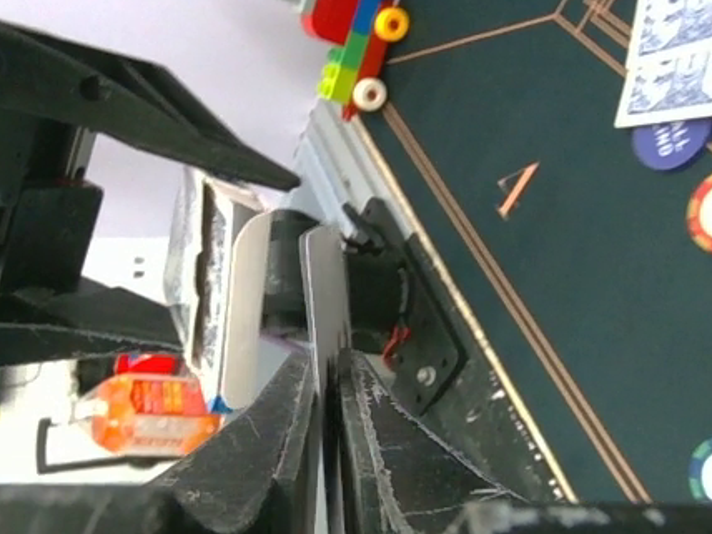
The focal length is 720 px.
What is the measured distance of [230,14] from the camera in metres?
0.698

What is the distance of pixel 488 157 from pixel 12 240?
35.5cm

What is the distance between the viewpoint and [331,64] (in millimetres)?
664

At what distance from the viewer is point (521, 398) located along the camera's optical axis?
1.520ft

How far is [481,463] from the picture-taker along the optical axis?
0.486 m

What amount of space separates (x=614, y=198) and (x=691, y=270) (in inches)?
2.65

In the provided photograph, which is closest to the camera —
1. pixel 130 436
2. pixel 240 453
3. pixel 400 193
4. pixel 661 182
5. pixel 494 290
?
pixel 240 453

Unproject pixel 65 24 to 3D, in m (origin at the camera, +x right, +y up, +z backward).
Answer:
(-0.271, 0.226, -0.663)

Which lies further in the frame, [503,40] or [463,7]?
[463,7]

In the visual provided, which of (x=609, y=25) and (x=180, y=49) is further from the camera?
(x=180, y=49)

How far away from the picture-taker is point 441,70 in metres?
0.593

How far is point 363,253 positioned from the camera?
0.586 meters

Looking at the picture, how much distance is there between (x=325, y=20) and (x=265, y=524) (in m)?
0.619

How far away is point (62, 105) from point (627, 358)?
31.2 cm

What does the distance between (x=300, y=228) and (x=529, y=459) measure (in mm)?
217

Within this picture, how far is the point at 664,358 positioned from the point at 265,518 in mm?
352

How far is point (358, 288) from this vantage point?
0.553 metres

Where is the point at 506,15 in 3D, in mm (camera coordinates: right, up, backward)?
(109, 182, -527)

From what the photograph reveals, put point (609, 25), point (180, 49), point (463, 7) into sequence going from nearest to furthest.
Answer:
point (609, 25)
point (463, 7)
point (180, 49)

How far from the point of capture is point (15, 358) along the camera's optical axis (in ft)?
0.786

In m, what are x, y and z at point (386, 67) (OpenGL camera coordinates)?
(0.028, 0.186, -0.674)

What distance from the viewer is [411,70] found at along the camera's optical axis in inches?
24.94

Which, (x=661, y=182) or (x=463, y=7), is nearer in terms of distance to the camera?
(x=661, y=182)
